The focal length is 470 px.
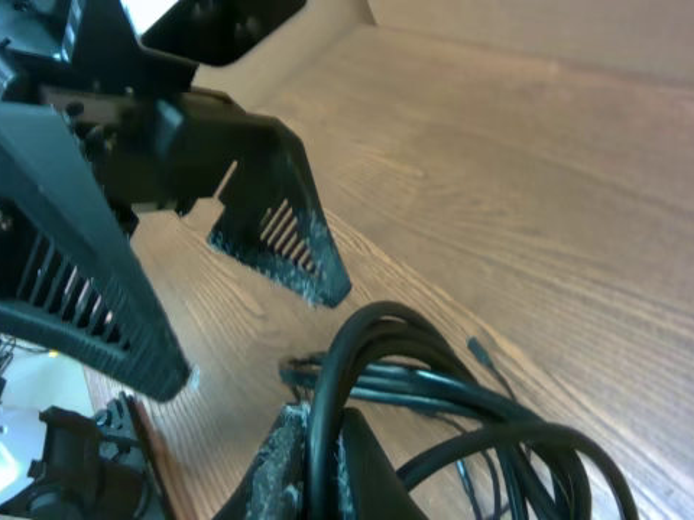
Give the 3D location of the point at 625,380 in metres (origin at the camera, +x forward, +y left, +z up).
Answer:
(0.393, -0.230, -0.100)

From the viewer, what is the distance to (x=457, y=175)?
61.3cm

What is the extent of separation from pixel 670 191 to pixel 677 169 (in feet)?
0.101

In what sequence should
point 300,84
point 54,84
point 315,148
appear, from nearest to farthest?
1. point 54,84
2. point 315,148
3. point 300,84

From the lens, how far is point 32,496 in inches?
14.63

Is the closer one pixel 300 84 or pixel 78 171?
pixel 78 171

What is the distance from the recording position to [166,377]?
0.376 ft

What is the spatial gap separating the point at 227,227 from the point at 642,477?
13.83 inches

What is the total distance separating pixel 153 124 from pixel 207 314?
0.517 m

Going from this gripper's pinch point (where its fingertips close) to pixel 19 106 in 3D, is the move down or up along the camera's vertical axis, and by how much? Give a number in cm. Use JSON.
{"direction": "up", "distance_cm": 7.1}

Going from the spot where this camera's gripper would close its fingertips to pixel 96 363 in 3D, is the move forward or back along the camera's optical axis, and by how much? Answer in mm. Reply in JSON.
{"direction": "forward", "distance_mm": 24}

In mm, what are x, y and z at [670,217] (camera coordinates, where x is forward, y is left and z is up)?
(462, -315, 42)

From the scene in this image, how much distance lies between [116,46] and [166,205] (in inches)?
2.84

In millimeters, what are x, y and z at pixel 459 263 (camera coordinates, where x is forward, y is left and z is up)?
(529, -125, -4)

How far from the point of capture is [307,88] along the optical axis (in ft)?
3.028

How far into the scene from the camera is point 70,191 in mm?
108

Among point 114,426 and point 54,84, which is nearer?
point 54,84

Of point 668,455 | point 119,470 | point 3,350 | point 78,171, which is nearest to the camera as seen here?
point 78,171

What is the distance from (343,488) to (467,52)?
821mm

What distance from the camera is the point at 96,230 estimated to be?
109 millimetres

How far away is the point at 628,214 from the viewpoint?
18.94 inches

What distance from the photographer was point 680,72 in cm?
54.7

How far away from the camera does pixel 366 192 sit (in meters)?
0.664

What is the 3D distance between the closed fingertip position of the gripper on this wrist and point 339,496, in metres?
0.025

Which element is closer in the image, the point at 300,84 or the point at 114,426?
the point at 114,426

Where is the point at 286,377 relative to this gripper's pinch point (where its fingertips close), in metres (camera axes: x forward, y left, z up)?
(0.424, 0.064, -0.096)

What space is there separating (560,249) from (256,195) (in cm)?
38.2
